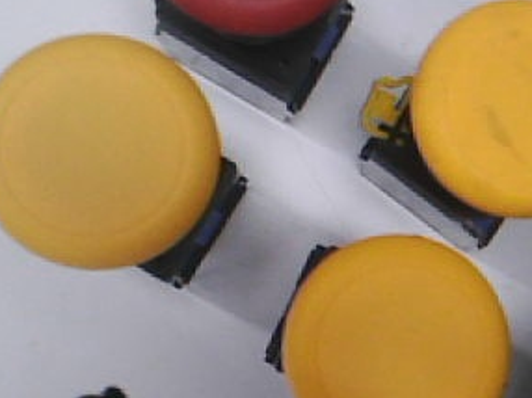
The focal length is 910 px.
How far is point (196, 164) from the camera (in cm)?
14.9
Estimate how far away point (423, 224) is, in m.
0.230
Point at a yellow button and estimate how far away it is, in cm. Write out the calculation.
Pixel: (97, 142)
Endpoints: (96, 36), (96, 266)
Span in the image = 266 - 36 = 230 px
True span ≈ 3.8 cm
Distance from the camera = focal length × true span / span in the image = 910 × 3.8 / 230 = 15.0 cm
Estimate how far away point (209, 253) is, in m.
0.223
